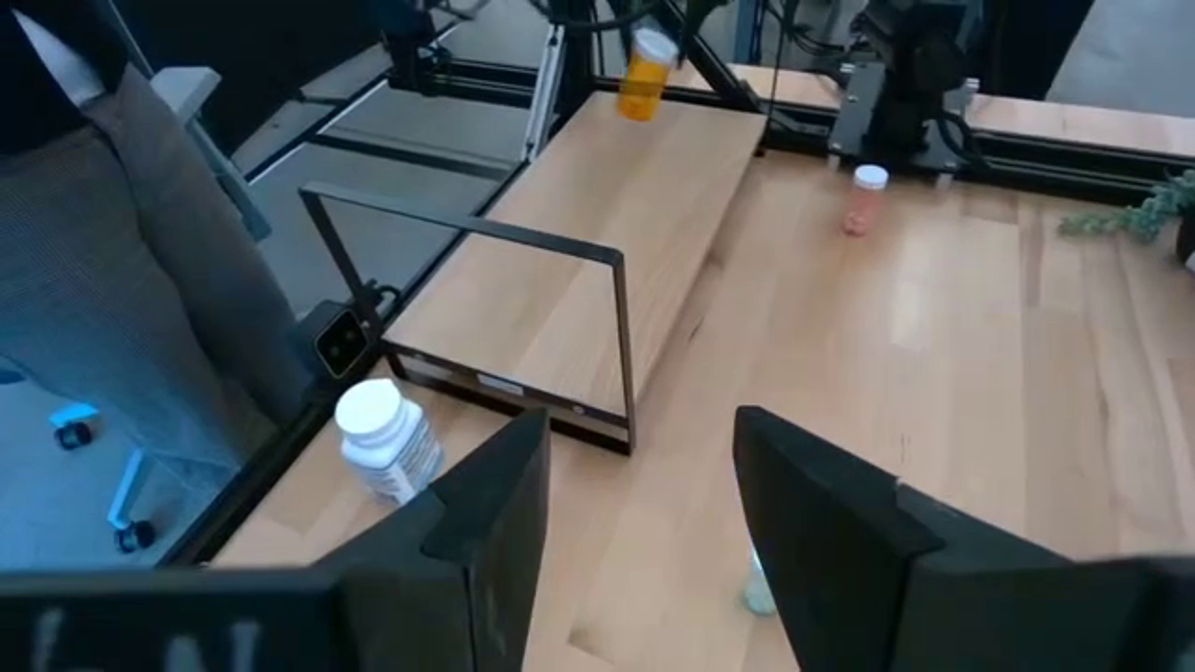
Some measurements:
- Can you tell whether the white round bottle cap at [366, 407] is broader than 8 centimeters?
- no
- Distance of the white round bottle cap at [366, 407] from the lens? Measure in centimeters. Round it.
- Roughly 36 centimeters from the viewpoint.
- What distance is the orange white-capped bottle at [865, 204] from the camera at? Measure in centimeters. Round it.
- I'd say 54 centimeters.
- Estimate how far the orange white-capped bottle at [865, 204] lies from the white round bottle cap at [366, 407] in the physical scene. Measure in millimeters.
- Around 448 millimeters.
